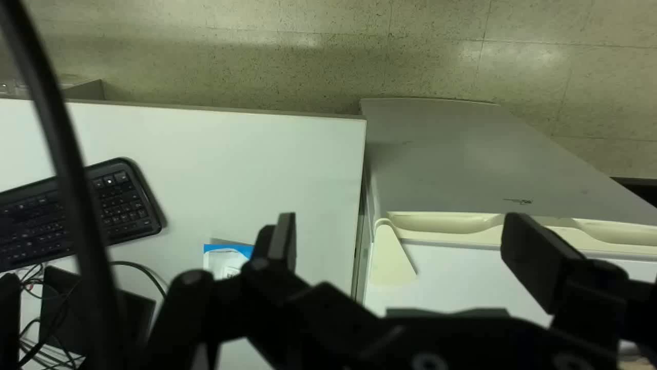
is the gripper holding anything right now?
no, it doesn't look like there's anything between its fingers.
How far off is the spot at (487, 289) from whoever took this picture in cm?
about 60.5 cm
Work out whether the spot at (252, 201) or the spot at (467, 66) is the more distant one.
the spot at (467, 66)
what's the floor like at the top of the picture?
it's a speckled, greenish-beige tiled floor.
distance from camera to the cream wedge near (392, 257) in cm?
about 57.8 cm
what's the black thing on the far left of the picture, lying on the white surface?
a computer keyboard
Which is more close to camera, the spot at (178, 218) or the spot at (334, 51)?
the spot at (178, 218)
